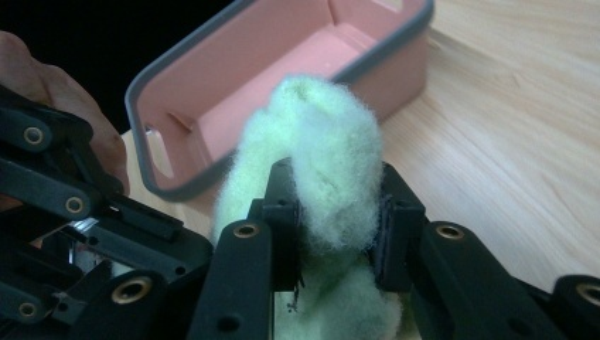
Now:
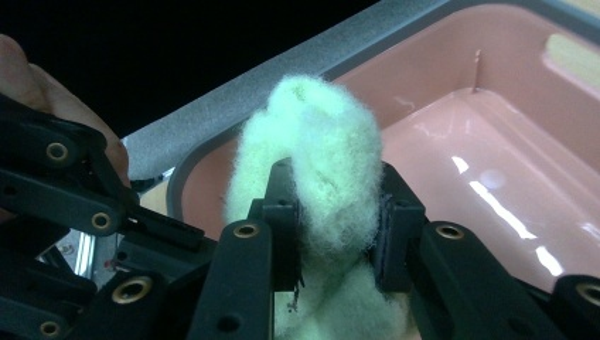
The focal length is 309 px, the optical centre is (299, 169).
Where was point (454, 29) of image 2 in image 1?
out of view
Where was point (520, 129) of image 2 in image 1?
[357, 39]
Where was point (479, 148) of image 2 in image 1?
[335, 55]
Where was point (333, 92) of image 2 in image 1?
moved
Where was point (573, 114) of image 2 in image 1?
[373, 17]
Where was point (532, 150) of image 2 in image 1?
[363, 49]
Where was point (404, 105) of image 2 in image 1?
[288, 38]
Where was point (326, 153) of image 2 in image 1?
moved
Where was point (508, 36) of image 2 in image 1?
out of view
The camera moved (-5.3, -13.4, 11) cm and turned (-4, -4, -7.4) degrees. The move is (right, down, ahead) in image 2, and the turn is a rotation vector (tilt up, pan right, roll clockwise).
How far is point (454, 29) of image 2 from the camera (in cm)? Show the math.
Same point in image 1: out of view, so can't triangulate
Estimated depth ≈ 21.9 cm
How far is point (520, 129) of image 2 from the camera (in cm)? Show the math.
Same point in image 1: (357, 39)
Lens distortion: small
With the camera's turn undone = (357, 39) rotated by (4, 4, 7.4) degrees = (401, 21)
Parallax in x = 401 - 520 = -119 px
Pixels from centre = 401 - 299 = 102 px
Depth = (focal length · move right - pixels from centre · move ahead) / parallax = (309 · (-5.3) - 102 · 11) / (-119) = (-1637.7 - 1122) / (-119) = -2759.7 / (-119) = 23.2 cm
